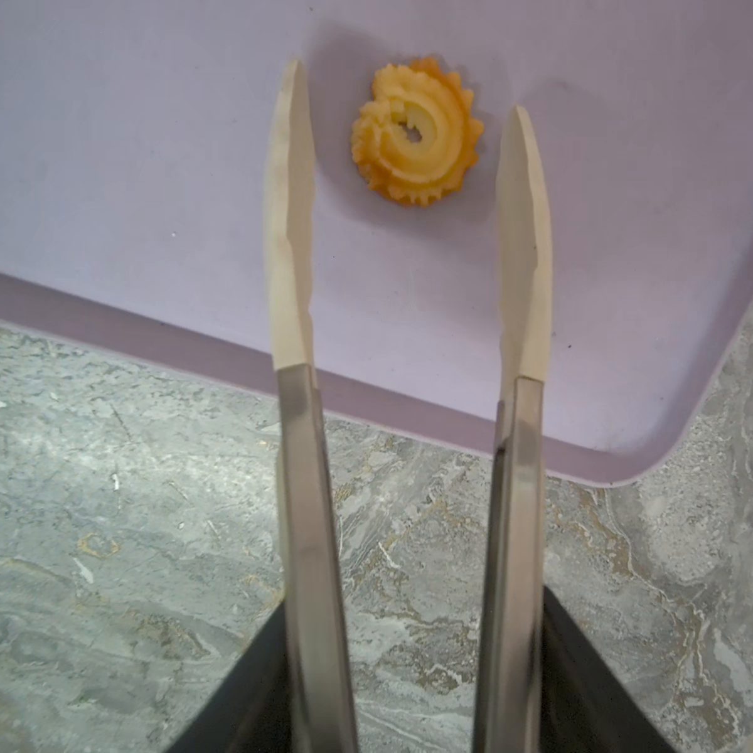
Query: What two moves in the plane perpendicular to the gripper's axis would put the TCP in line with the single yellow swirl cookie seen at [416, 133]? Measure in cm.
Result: Go 0.7cm left and 9.1cm up.
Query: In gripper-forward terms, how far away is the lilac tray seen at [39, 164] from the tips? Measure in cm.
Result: 7.6cm more.
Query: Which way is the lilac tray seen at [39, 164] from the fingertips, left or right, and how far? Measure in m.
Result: Roughly 0.121m left.
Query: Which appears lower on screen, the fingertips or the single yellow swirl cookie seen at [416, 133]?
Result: The fingertips are lower in the image.
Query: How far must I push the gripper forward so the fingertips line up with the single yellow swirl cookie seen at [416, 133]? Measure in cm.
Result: Around 9.4cm forward.
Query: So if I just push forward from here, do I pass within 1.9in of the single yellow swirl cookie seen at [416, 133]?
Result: nope
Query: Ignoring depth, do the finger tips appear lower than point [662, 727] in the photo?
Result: Nope.
